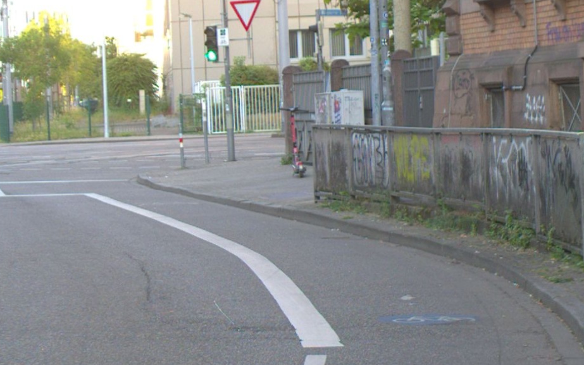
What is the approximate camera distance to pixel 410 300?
1672cm

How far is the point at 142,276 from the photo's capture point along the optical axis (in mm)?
19822

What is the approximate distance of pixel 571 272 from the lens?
57.5 ft

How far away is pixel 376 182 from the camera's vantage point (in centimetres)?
2692

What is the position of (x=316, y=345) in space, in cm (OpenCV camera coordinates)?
(15, 103, 1381)

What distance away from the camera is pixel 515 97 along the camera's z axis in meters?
30.2

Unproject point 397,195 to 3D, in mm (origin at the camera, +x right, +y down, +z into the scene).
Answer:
(1242, 144, 25600)

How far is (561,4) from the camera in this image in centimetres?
2827

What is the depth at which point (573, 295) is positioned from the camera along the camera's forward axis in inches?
631

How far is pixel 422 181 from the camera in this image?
24.7m

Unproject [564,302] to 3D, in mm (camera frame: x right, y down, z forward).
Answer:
(1947, 849, 15688)

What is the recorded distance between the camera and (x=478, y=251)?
20.4 m

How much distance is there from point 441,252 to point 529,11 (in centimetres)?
816
